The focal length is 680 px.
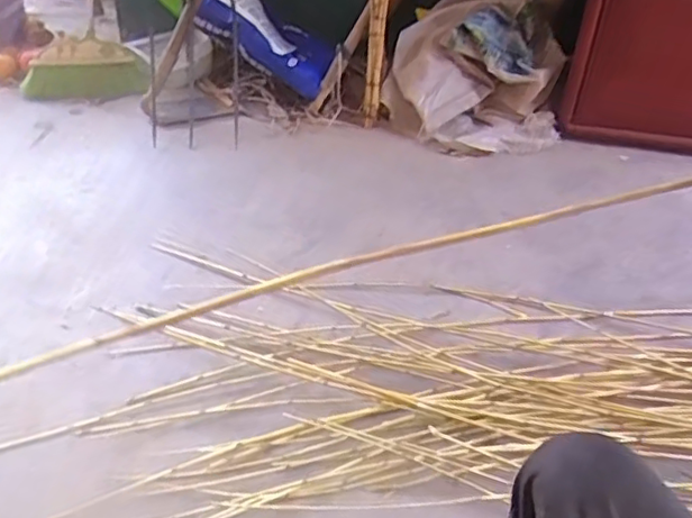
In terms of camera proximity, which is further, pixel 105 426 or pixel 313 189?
pixel 313 189

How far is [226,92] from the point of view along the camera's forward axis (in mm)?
2019

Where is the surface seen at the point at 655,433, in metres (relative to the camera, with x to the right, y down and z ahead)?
(0.501, 0.282, 1.065)

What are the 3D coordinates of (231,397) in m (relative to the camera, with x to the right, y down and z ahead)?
(-0.188, 0.229, 1.140)

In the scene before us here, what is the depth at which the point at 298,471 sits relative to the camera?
1.039 metres

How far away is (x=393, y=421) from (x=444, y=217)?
2.199 feet

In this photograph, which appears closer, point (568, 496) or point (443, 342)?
point (568, 496)

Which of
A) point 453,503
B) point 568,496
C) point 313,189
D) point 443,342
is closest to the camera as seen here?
point 568,496

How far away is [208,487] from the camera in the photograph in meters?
1.025

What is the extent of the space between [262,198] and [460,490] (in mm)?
909

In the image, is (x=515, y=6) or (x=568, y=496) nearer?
(x=568, y=496)

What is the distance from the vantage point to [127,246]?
147.1 centimetres

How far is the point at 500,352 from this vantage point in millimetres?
1226

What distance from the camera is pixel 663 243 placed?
145.0cm

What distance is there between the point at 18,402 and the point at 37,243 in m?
0.432

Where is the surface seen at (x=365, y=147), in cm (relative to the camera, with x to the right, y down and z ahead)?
(5.5, -30.3, 183.6)

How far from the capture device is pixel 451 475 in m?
1.024

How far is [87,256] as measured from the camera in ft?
4.733

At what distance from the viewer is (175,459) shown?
106.0 centimetres

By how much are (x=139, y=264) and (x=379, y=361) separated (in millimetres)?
577

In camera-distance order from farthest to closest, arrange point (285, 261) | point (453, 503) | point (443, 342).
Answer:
1. point (285, 261)
2. point (443, 342)
3. point (453, 503)

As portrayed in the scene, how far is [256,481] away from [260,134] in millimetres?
1080

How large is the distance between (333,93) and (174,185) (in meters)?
0.548
